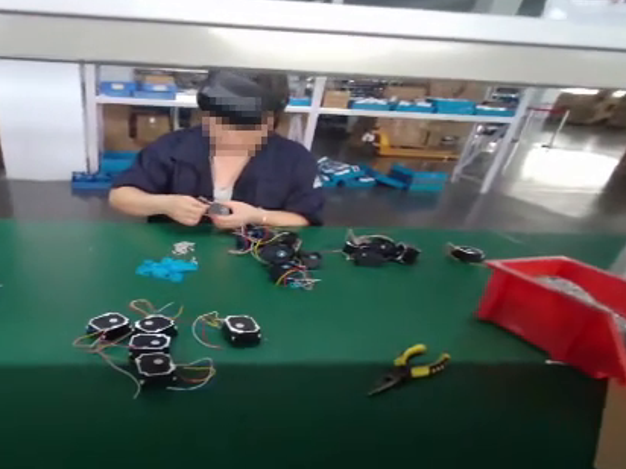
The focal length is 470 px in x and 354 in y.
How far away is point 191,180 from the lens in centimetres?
113.8

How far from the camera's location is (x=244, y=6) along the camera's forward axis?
0.394 m

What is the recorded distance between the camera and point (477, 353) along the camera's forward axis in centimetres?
70.1

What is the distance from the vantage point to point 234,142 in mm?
1082

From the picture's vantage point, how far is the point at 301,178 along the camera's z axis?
1200 mm

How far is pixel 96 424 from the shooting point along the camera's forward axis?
0.433 meters

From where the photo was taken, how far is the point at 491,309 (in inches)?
31.64

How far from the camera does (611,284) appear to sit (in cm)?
83.4

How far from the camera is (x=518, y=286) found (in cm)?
76.1
